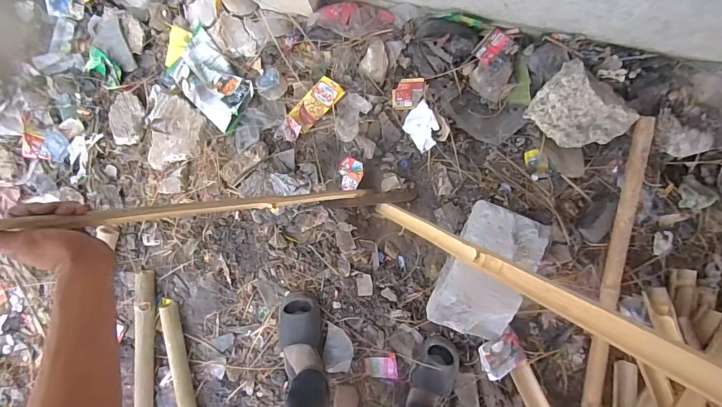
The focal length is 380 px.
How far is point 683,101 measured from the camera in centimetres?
98.1

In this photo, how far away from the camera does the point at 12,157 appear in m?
1.138

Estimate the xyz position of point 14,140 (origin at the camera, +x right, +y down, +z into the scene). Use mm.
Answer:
(-1102, -199, 1139)

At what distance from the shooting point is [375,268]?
111.6cm

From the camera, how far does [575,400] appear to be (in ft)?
3.609

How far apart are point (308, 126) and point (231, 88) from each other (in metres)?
0.249

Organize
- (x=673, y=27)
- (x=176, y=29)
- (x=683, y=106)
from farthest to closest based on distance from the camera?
(x=176, y=29) > (x=683, y=106) > (x=673, y=27)

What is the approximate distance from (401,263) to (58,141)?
1130 mm

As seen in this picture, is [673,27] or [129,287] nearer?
[673,27]

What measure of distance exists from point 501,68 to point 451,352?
795 millimetres

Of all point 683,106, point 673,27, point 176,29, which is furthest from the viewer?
point 176,29

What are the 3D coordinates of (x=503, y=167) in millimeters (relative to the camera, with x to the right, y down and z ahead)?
(393, -100, 1085)

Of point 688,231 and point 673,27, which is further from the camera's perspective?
point 688,231

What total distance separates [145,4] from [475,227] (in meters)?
1.164

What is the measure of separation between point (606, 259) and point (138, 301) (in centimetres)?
132.2

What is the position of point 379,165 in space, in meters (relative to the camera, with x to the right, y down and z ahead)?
(0.049, -0.108, 1.093)

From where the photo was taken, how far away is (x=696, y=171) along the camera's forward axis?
42.01 inches

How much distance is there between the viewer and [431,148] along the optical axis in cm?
108.4

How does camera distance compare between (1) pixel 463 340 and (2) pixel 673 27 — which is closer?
(2) pixel 673 27

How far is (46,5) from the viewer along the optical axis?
111.7cm

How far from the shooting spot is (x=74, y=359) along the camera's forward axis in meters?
0.354

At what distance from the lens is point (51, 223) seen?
1.395 feet

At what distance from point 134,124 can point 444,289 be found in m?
1.016
